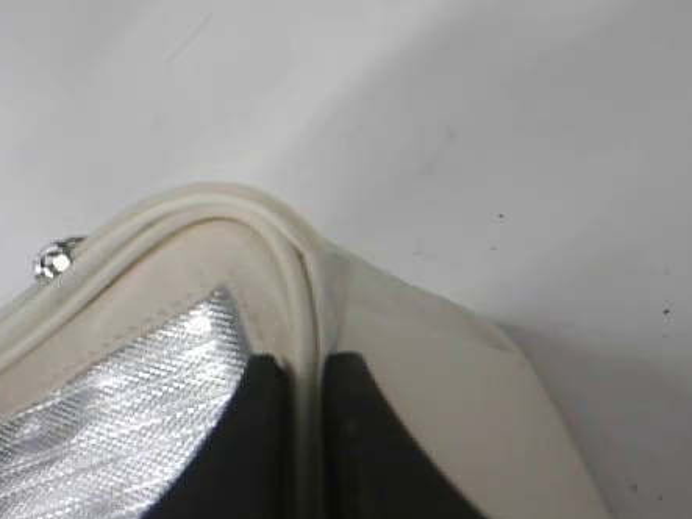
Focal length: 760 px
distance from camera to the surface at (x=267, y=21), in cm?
33.9 cm
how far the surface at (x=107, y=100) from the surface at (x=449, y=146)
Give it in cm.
19.0 cm
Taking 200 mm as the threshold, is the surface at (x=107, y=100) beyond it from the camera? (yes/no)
yes
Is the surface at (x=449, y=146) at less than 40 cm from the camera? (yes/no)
yes
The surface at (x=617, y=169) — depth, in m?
0.241 m
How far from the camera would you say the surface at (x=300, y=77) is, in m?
0.319 m
